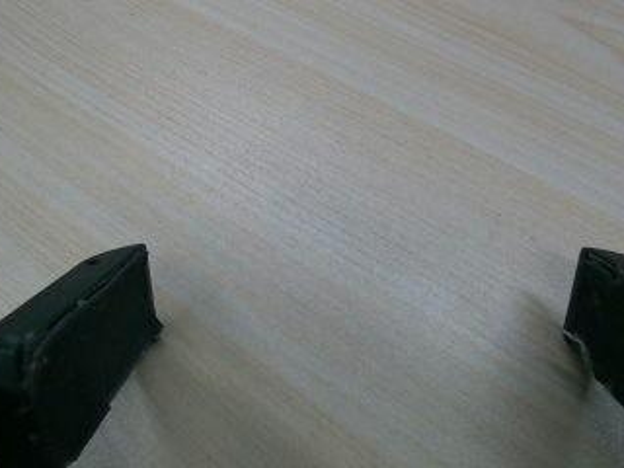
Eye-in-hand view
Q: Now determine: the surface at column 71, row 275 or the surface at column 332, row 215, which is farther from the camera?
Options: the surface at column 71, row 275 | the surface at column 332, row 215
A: the surface at column 332, row 215
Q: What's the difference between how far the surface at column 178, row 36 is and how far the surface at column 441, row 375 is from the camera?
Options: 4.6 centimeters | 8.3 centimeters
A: 4.6 centimeters
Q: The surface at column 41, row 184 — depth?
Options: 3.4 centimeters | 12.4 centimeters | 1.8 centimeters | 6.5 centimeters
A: 12.4 centimeters
